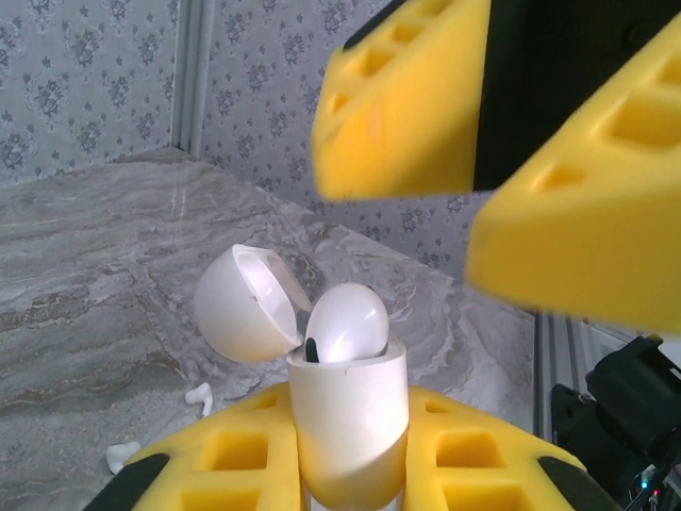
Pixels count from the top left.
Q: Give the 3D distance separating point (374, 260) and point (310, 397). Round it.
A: about 59 cm
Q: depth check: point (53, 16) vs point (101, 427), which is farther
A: point (53, 16)
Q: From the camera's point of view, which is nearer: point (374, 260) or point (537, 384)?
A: point (537, 384)
